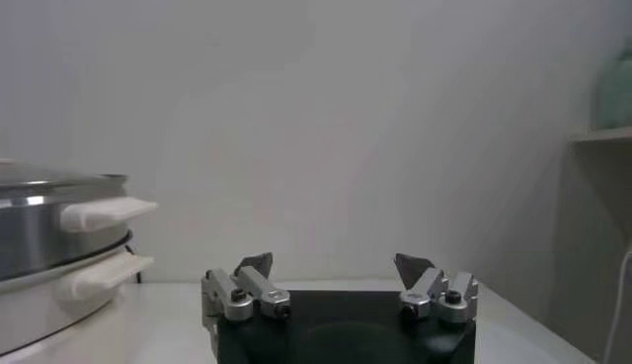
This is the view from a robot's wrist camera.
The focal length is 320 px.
the spot at (473, 116) or the steamer at (49, 231) in front = The steamer at (49, 231).
camera depth of the spot at (557, 22) = 62.6 cm.
depth at the spot at (344, 211) = 64.2 cm.
